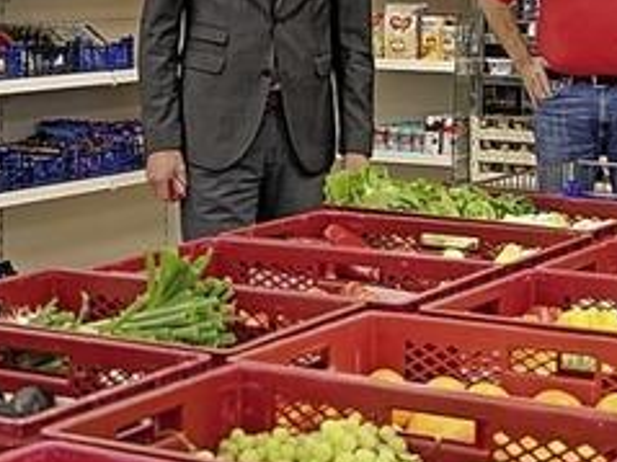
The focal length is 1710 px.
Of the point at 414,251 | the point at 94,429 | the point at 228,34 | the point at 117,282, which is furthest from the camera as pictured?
the point at 228,34

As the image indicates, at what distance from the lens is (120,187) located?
747 cm

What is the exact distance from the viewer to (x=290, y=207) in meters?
4.16

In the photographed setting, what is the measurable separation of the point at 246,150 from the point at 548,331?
1.71 m

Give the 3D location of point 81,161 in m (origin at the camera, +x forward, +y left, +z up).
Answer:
(6.69, 0.89, 0.27)

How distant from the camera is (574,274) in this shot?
295 cm

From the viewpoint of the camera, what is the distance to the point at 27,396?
204 centimetres

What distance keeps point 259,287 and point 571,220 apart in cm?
103

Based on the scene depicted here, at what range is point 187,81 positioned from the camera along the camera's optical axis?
410 centimetres

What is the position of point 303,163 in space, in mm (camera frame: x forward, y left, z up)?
(4138, 12, 163)

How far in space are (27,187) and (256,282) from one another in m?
3.39

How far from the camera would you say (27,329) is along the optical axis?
2.39 m

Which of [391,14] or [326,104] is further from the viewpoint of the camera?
[391,14]

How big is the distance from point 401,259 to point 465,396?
3.54ft

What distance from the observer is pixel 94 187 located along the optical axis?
6.70 m

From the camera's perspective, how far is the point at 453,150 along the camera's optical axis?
23.7 feet

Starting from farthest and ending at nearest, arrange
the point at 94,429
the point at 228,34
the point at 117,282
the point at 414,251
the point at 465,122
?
the point at 465,122
the point at 228,34
the point at 414,251
the point at 117,282
the point at 94,429

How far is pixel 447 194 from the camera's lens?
3.80 m

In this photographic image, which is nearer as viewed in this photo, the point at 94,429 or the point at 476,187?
the point at 94,429

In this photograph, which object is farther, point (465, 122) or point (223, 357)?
point (465, 122)

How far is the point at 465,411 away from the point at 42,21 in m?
5.31

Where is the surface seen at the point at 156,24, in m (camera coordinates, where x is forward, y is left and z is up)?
(4.07, 0.36, 0.49)

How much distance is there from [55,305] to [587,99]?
2.15 metres
